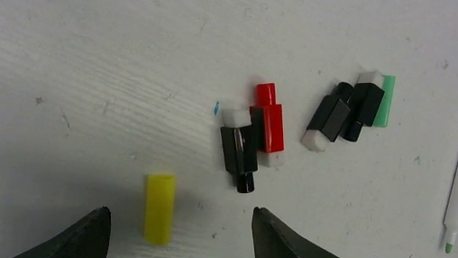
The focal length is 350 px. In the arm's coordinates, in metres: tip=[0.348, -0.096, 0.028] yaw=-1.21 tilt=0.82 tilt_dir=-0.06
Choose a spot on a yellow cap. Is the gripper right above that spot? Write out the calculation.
Yellow cap: at (160, 210)
Going straight down, the gripper lands at: (175, 208)
Gap right in the image ~ -0.007 m
Gap up in the image ~ 0.001 m
Image right, in the arm's axes = (cos(yaw), sin(yaw)) = (cos(-1.21), sin(-1.21)) = (0.353, -0.936)
Image up, in the arm's axes = (-sin(yaw), cos(yaw)) = (0.936, 0.353)
Move = gap right * image right + gap up * image up = -0.007 * (0.353, -0.936) + 0.001 * (0.936, 0.353) = (-0.002, 0.007) m
New position = tip + move = (0.348, -0.096) + (-0.002, 0.007) = (0.346, -0.089) m
Length of the move = sqrt((-0.002)**2 + 0.007**2) = 0.007 m
Lined up (within 0.02 m)? 0.007 < 0.02, so yes
